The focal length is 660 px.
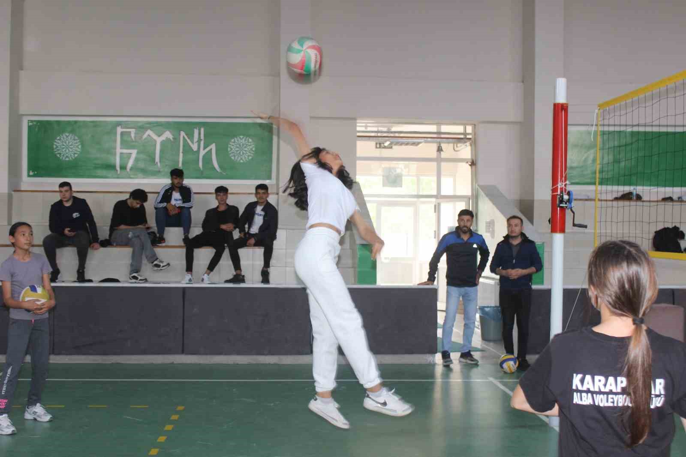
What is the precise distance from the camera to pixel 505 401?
6086 millimetres

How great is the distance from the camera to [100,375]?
709 centimetres

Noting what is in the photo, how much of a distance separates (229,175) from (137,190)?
6.68 feet

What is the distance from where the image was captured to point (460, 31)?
13.1 metres

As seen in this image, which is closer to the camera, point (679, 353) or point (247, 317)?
point (679, 353)

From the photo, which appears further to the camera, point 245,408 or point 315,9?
point 315,9

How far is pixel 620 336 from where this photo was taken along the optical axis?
74.0 inches

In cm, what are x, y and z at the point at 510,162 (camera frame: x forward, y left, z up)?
(1334, -336, 133)

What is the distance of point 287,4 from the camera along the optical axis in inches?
484

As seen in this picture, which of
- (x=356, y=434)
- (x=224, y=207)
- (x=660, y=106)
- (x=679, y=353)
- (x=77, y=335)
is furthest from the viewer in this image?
(x=660, y=106)

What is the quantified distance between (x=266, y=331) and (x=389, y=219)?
7.71 m

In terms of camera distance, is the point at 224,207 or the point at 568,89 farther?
the point at 568,89

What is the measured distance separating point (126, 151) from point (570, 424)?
38.9ft

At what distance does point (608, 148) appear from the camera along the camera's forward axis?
12.9m

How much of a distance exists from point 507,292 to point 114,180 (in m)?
8.09

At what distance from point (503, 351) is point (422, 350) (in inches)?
56.8

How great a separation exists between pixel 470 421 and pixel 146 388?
3146 millimetres

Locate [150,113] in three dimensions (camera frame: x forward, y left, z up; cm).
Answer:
(1251, 362, 217)

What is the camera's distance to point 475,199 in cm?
1363

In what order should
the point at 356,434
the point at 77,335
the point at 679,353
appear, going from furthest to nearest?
the point at 77,335 > the point at 356,434 > the point at 679,353

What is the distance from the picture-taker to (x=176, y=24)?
1265 centimetres

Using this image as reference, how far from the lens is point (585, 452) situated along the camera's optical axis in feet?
6.33

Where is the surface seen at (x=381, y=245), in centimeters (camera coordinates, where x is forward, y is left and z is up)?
(483, -28, -12)
